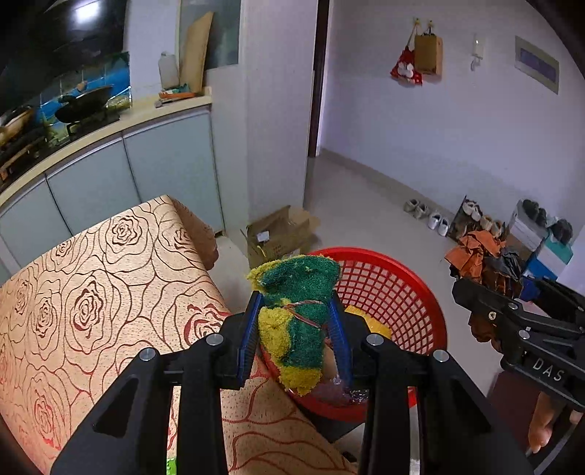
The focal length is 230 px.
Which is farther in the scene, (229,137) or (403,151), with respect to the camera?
(403,151)

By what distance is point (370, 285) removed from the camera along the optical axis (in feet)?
0.985

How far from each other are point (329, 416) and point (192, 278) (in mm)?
193

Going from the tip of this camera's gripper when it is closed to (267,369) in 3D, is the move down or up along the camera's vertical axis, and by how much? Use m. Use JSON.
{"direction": "down", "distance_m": 0.072}

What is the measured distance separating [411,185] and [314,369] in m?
1.974

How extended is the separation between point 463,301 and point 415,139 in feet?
5.981

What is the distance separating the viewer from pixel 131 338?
16.6 centimetres

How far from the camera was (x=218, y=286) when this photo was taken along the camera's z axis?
1039 millimetres

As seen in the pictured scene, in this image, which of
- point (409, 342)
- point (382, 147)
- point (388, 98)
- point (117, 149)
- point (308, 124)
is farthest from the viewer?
point (382, 147)

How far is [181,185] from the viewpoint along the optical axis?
0.900 meters

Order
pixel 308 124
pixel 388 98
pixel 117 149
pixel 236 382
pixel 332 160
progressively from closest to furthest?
pixel 236 382 → pixel 117 149 → pixel 308 124 → pixel 388 98 → pixel 332 160

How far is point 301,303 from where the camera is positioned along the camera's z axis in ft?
0.354

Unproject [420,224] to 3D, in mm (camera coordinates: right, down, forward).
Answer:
(958, -140, 1489)

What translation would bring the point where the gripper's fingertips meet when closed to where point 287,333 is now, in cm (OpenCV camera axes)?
(-0.2, 0.7, -3.3)

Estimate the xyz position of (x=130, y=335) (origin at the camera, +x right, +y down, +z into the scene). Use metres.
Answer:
(-0.161, 0.092, 0.168)

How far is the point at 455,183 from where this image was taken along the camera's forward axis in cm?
136.8

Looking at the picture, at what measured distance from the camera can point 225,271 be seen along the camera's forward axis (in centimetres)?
110.2

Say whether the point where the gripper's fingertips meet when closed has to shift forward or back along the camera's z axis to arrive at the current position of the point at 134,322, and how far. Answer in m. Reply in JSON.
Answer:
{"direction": "forward", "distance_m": 0.049}

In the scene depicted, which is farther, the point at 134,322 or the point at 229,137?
the point at 229,137

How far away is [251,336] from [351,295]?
25.9 centimetres

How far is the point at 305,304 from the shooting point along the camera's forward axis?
0.107 meters

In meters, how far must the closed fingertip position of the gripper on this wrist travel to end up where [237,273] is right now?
1.009

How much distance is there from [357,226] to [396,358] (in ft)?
4.622

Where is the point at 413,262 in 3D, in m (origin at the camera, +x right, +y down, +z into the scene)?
(0.723, 0.117, 1.204)

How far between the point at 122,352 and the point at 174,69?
1.374 meters

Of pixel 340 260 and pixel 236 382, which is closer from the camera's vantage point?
pixel 236 382

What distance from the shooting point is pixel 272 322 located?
10.0 cm
